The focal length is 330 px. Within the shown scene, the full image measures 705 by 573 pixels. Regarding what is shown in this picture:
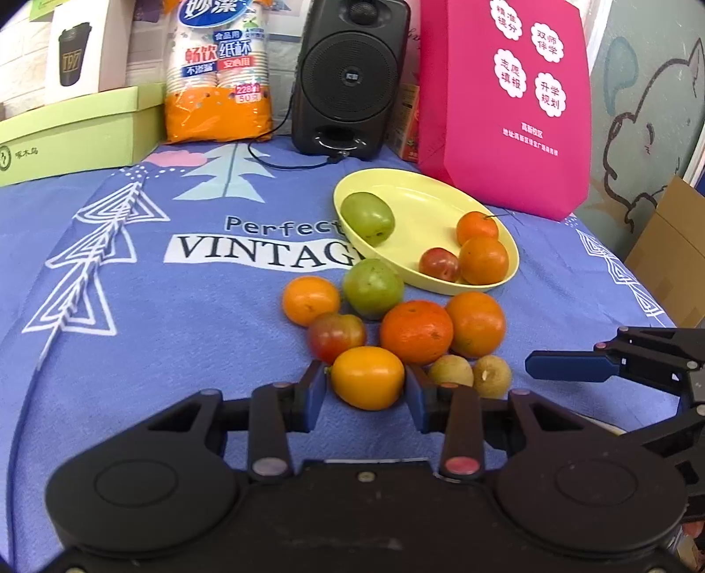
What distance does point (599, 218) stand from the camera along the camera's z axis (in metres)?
0.810

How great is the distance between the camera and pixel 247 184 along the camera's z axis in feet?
1.001

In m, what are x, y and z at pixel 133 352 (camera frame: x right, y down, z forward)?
(-0.125, 0.033, 0.145)

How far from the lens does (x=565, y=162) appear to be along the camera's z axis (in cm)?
41.0

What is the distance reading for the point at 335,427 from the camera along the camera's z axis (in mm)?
149

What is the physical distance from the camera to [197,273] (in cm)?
20.0

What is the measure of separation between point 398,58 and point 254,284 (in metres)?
0.328

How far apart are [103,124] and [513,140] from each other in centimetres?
49.8

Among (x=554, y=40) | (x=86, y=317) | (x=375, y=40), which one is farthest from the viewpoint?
(x=554, y=40)

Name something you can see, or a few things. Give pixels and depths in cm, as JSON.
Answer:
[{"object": "yellow-orange fruit", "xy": [367, 377], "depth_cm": 14.3}, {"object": "blue cloth", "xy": [176, 353], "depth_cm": 15.5}]

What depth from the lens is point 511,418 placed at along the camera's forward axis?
0.282ft

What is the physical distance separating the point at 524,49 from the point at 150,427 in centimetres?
55.1

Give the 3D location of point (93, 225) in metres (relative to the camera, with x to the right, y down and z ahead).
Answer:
(-0.231, -0.056, 0.206)

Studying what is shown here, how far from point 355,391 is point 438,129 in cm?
31.5

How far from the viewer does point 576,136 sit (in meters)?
0.401

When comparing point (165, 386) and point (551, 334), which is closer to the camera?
point (165, 386)

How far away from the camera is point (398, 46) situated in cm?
32.0

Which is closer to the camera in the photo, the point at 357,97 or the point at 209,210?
the point at 209,210
